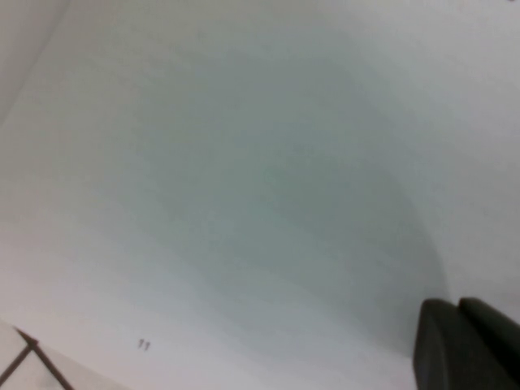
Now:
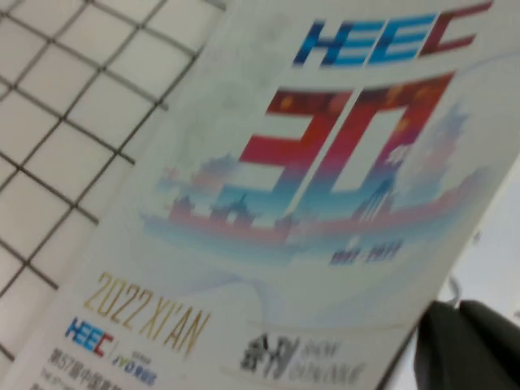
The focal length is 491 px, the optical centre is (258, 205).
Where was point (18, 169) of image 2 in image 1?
out of view
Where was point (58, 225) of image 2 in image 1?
out of view
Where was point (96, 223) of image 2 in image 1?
out of view
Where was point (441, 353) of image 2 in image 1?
on the gripper
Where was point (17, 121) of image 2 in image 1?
out of view
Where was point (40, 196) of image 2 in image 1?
out of view
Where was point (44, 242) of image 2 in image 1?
out of view
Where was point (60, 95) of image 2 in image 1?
out of view
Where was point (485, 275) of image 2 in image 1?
out of view
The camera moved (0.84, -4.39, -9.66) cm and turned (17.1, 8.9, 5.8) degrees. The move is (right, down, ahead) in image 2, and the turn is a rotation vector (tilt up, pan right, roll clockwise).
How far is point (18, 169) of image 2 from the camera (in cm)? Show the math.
Same point in image 1: out of view, so can't triangulate
Depth ≈ 30.4 cm
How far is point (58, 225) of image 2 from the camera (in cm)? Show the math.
Same point in image 1: out of view, so can't triangulate
Depth ≈ 28.9 cm
